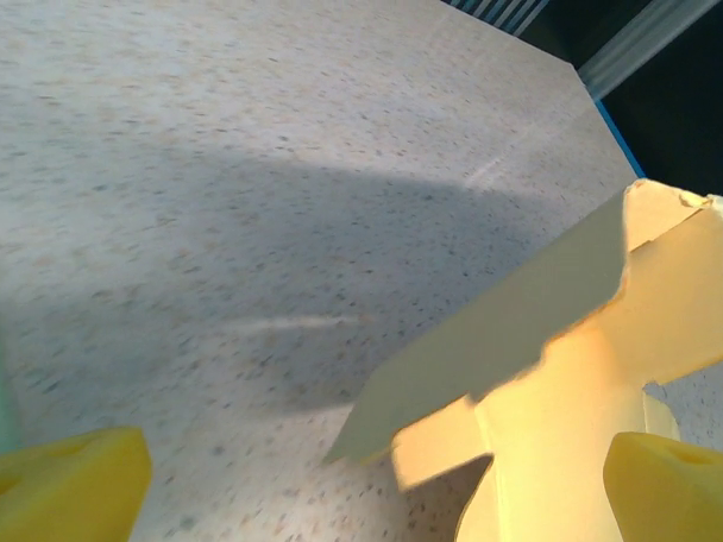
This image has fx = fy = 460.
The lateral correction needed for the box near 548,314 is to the right.
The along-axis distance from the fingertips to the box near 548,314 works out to 1 cm.
